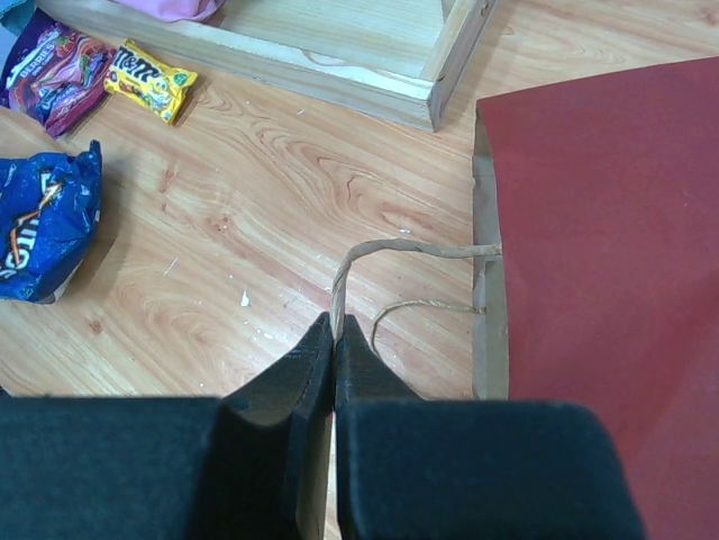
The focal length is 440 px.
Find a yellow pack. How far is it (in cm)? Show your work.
Pixel: (155, 84)
Opposite edges: (136, 102), (158, 61)
Apparent span = √((158 − 136)² + (102 − 61)²) = 47 px
Actual span ≈ 5.0 cm
Distance from the camera = focal length × actual span ÷ apparent span = 440 × 5.0 ÷ 47 = 46.8 cm
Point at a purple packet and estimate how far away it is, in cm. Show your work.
Pixel: (56, 66)
Opposite edges: (31, 117), (80, 33)
Apparent span = √((80 − 31)² + (117 − 33)²) = 97 px
Actual span ≈ 11.8 cm
Distance from the camera = focal length × actual span ÷ apparent span = 440 × 11.8 ÷ 97 = 53.5 cm
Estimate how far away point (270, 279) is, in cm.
40.2
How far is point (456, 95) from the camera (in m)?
0.39
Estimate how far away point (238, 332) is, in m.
0.40
